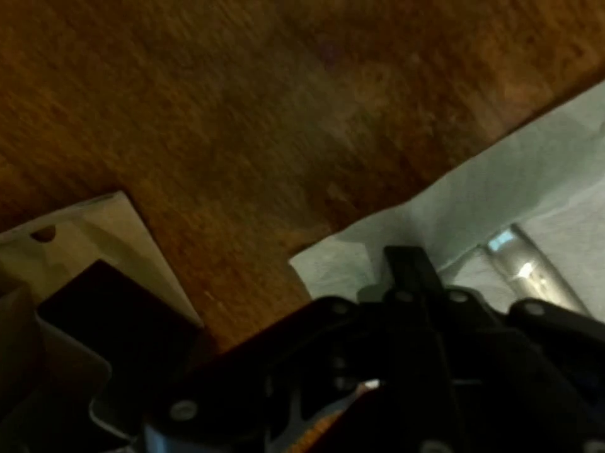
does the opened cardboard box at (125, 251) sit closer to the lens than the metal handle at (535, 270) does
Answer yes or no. no
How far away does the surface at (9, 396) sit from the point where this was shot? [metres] 0.189 metres
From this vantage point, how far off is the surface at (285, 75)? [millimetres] 161 millimetres
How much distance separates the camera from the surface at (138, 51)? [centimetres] 16.5 centimetres
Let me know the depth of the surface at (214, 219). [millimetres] 185 millimetres
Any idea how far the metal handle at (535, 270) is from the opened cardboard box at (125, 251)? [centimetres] 16.1 centimetres
